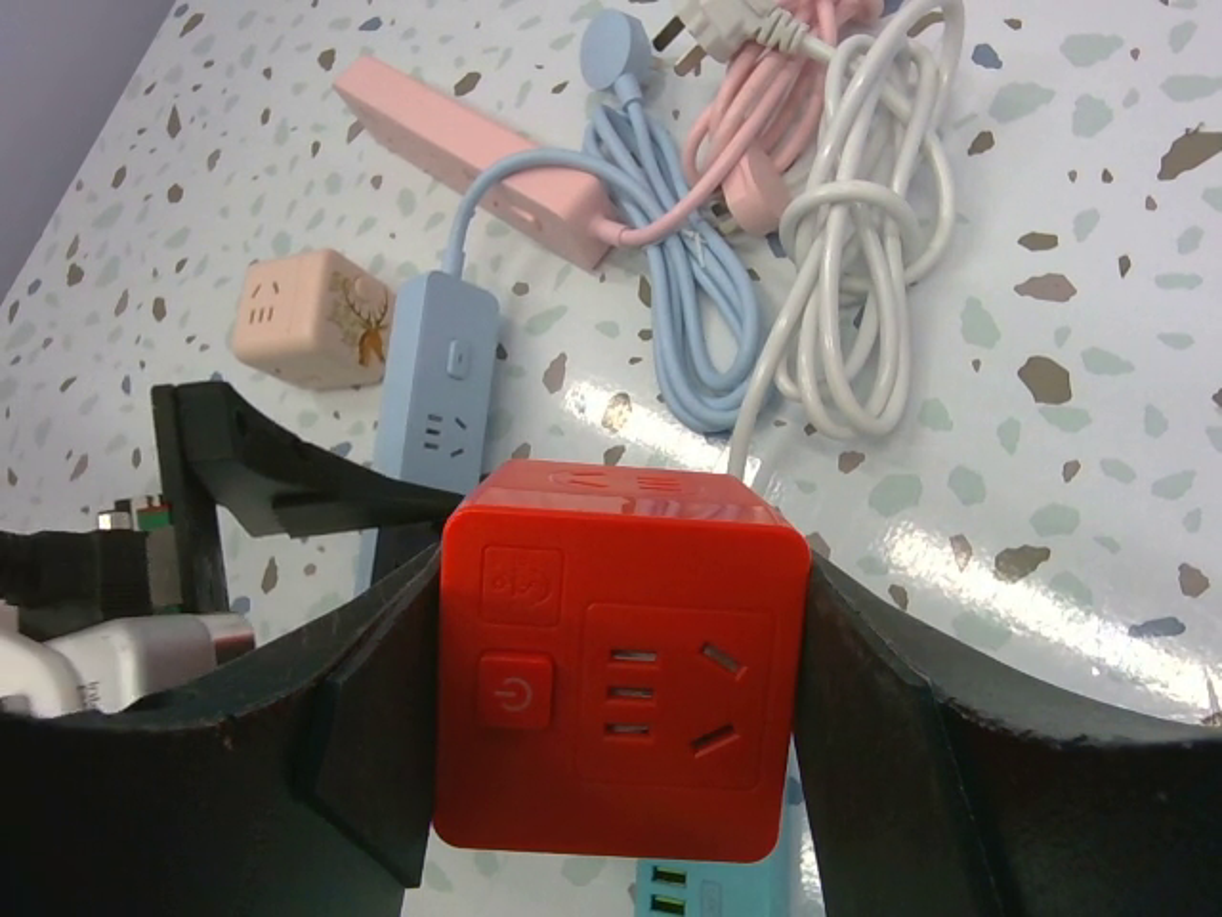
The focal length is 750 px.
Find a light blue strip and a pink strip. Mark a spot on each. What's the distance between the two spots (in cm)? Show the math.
Light blue strip: pixel (443, 392), depth ≈ 34.7 cm
Pink strip: pixel (480, 155), depth ≈ 35.7 cm
Offset across the image ≈ 11.5 cm
Depth offset = 35.7 - 34.7 = 1.0 cm
Straight-line distance = √(offset across the image² + depth offset²) = √(11.5² + 1.0²) = 11.5 cm
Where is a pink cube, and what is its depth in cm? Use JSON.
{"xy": [316, 316], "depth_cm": 36.4}
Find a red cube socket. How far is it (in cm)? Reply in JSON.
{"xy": [621, 660], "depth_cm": 11.9}
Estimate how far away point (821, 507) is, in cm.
30.4
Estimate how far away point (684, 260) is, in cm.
33.4
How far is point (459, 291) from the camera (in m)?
0.35
